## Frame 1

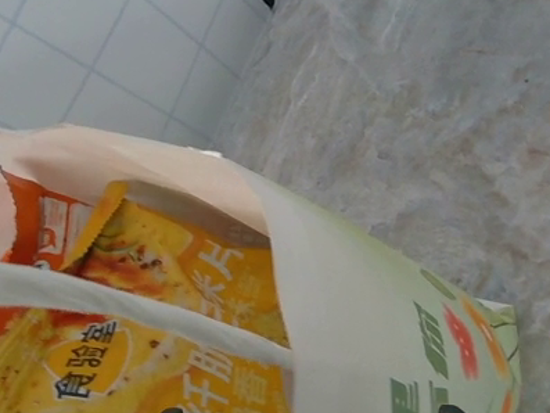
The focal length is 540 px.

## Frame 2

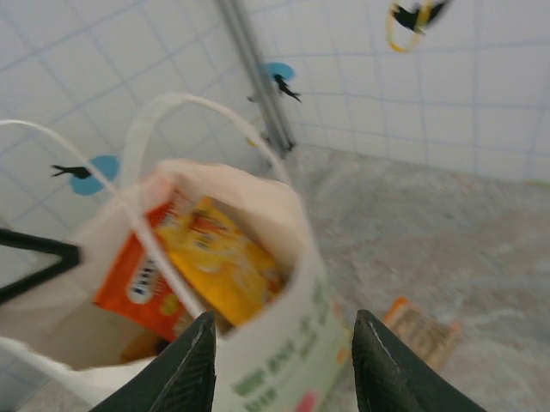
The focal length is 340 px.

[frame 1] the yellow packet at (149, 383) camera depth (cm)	15.1
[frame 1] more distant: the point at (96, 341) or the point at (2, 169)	point at (2, 169)
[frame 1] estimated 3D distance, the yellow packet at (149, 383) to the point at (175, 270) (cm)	5.3
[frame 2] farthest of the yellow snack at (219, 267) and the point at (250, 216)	point at (250, 216)
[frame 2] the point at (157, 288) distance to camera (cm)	24.2
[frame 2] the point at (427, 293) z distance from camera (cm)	40.5
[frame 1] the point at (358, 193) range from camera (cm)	42.4
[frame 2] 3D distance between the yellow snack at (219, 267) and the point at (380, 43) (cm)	43.6
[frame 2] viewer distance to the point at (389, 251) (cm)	46.9
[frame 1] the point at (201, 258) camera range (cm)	20.8
